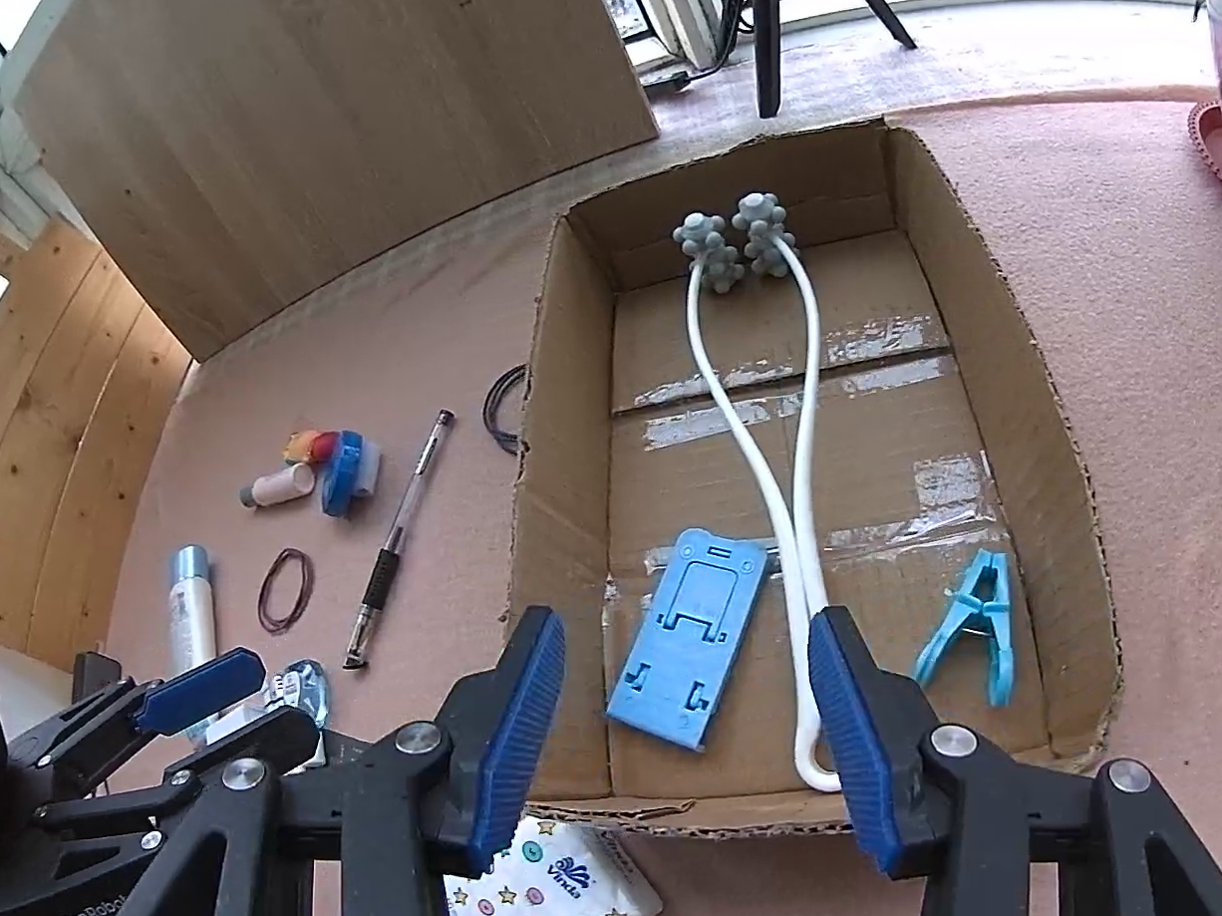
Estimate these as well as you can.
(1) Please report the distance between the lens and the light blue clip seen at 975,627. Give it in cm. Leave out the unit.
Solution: 18.2
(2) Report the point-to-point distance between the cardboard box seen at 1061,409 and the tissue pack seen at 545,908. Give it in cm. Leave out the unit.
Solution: 22.8
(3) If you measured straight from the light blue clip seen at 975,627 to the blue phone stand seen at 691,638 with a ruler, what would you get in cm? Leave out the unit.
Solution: 9.8
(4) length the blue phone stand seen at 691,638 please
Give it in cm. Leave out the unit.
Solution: 7.6
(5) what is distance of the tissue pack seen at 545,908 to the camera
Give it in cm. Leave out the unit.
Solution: 16.5
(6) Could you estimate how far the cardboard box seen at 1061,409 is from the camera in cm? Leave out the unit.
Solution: 15.2
